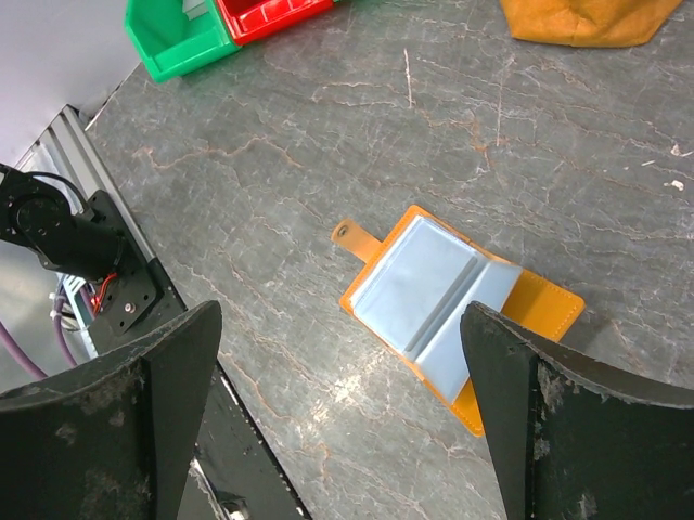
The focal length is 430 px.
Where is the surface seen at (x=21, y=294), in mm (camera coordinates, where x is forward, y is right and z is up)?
(560, -432, -43)

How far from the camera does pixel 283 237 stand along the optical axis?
403mm

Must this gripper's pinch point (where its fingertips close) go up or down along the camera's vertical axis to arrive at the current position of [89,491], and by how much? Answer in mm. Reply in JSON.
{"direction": "down", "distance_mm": 23}

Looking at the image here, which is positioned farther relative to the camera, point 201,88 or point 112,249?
point 201,88

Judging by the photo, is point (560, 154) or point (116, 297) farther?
point (116, 297)

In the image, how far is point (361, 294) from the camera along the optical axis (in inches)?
13.43

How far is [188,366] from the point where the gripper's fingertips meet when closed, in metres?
0.053

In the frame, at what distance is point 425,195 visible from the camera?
0.354 metres

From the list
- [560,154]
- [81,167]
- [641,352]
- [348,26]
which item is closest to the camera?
[641,352]

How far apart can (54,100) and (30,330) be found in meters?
0.351

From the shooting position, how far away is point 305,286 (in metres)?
0.379

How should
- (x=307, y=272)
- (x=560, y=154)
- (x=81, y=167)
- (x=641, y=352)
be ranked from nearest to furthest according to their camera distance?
(x=641, y=352) → (x=560, y=154) → (x=307, y=272) → (x=81, y=167)

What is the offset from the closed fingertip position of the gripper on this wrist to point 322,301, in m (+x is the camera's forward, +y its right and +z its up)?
(0.218, -0.017, -0.017)

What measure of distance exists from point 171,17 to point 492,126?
43.9cm

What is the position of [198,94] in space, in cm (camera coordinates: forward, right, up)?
(51.6, -17.8, 20.4)

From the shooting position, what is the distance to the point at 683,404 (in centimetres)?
6.1

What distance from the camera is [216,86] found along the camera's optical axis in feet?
1.664

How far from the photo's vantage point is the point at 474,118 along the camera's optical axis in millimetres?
354

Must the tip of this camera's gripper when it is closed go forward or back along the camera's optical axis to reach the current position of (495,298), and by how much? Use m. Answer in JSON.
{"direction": "forward", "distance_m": 0.135}

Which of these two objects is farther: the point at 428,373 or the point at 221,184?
the point at 221,184

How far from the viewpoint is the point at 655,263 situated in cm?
27.3

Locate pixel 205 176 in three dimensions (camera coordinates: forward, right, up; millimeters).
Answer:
(472, -156, 95)

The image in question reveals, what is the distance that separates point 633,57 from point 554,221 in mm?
138

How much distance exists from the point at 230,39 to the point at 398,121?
225mm

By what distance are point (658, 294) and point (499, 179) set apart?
0.132 meters

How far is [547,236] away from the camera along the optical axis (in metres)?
0.305

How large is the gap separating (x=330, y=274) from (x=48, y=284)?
40.6 centimetres
